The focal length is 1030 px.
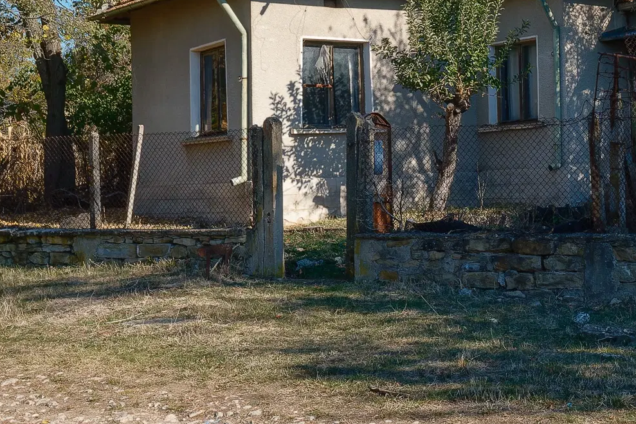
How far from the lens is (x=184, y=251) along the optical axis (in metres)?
11.1

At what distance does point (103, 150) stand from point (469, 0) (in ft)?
19.7

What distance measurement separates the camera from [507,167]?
15.8 meters

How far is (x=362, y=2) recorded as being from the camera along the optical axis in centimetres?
1588

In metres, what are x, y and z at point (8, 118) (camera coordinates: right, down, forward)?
(-6.44, -1.96, 22.16)

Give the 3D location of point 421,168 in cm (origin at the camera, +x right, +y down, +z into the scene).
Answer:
(164, -69, 1619)

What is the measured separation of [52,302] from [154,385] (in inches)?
146

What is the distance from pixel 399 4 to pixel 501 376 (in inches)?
434

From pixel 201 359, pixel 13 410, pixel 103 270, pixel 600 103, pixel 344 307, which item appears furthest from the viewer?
pixel 600 103

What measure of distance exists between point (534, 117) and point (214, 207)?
16.7ft

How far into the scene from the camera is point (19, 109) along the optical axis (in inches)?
859

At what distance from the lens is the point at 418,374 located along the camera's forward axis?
20.2 ft

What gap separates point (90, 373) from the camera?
6.75m

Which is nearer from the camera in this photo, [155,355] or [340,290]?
[155,355]

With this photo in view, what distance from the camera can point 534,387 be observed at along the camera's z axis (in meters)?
5.65

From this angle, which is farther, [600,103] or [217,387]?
[600,103]

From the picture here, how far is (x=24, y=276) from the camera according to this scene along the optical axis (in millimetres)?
11569

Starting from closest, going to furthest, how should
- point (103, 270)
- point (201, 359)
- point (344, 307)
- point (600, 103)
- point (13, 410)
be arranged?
1. point (13, 410)
2. point (201, 359)
3. point (344, 307)
4. point (103, 270)
5. point (600, 103)

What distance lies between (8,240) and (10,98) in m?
10.5

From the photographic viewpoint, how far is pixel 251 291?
9.54 m

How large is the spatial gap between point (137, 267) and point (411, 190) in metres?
5.89

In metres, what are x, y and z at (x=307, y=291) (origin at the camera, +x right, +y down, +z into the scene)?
(-0.09, 0.73, 9.49)

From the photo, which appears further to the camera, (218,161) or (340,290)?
(218,161)
